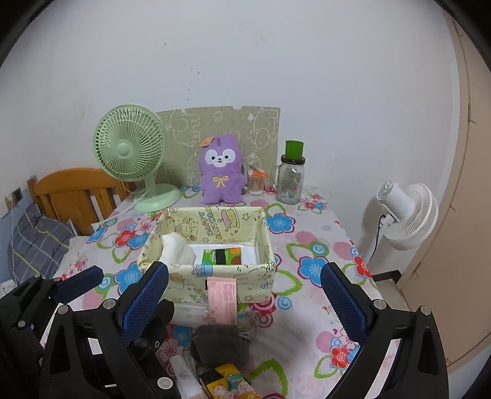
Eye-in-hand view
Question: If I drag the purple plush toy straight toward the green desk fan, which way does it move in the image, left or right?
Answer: left

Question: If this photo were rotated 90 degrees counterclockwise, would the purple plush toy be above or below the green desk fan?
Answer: above

